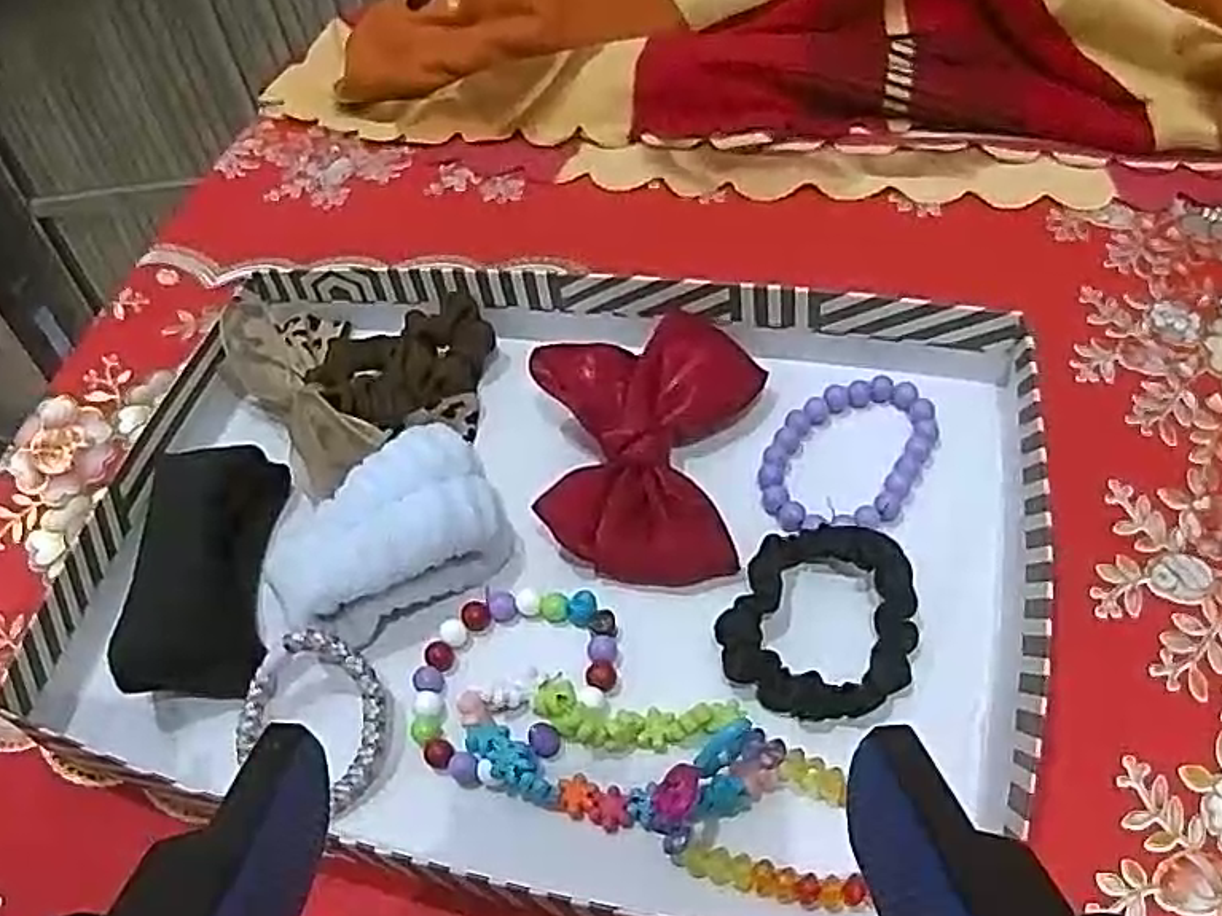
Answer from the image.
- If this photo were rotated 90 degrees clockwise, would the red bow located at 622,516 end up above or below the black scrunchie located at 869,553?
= above
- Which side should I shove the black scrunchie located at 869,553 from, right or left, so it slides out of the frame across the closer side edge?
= left
